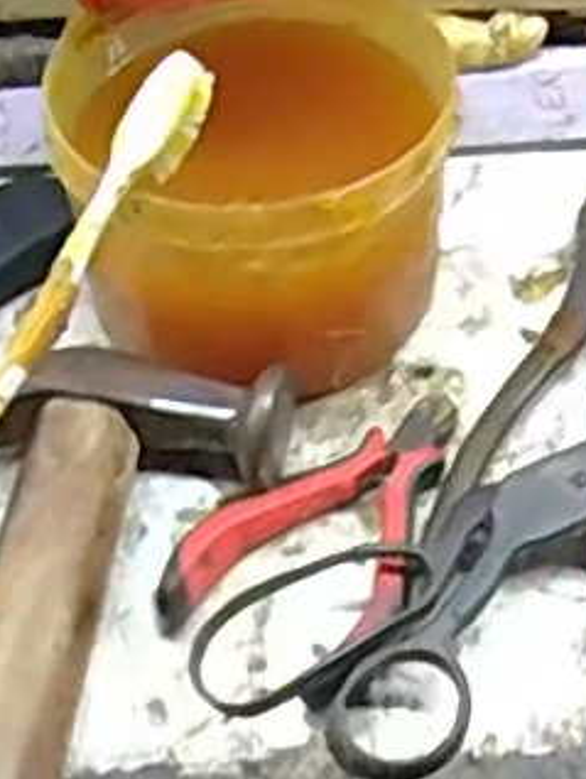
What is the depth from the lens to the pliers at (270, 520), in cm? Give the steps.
Opposite edges: (155, 622), (456, 428)
Physical size parallel to the image plane ~ 9.8 cm
Size in the image = sqrt((456 - 155)**2 + (622 - 428)**2) = 358 px
Focal length ~ 1430 px
Distance from the camera = focal length * physical size / size in the image = 1430 * 9.8 / 358 = 39.1 cm
